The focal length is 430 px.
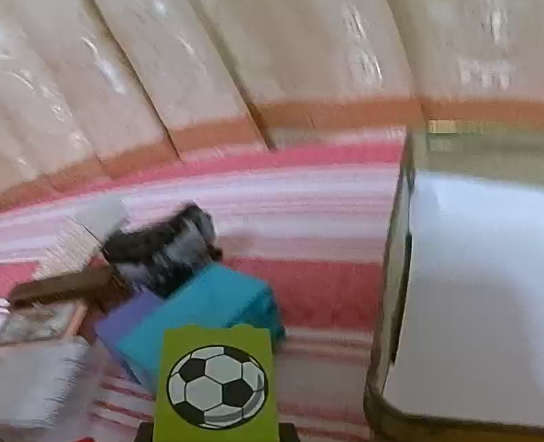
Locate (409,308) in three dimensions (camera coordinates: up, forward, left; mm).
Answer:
(-37, 185, -63)

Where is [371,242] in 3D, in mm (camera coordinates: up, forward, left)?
(-11, 247, -58)

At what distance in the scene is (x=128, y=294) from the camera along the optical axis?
238mm

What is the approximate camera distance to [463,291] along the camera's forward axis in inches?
7.31

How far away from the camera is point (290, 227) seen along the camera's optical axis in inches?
11.03

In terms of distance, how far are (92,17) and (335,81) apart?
0.750 ft

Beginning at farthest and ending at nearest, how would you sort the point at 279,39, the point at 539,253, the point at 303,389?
1. the point at 279,39
2. the point at 539,253
3. the point at 303,389

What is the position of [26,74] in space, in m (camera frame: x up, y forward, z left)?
(0.186, 0.411, 0.267)

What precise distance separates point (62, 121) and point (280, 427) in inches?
17.82

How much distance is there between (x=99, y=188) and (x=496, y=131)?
0.406m

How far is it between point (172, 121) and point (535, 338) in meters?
0.362

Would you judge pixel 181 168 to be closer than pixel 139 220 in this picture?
No

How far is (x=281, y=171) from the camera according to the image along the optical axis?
36.0 centimetres

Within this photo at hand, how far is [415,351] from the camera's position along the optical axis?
16.3cm

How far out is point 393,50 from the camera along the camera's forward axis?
1.071ft

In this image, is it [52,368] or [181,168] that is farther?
[181,168]

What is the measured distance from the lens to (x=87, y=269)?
0.799 feet

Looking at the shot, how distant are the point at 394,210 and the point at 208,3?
305 millimetres

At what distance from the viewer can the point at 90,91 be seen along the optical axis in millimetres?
403

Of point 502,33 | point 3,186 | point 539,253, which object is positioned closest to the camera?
point 539,253

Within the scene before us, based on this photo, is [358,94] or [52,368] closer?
[52,368]

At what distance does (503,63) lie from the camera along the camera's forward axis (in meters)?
0.304

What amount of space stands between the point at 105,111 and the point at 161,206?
14.1cm
